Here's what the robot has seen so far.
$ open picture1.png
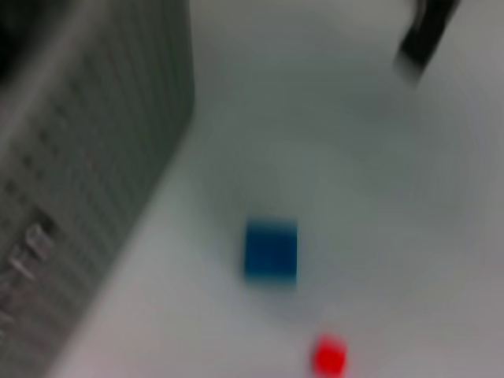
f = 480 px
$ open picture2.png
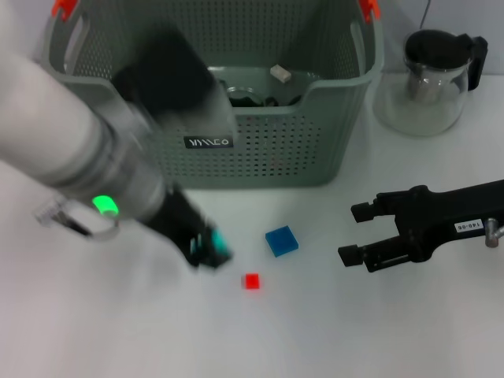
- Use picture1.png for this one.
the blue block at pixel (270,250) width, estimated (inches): 1.3
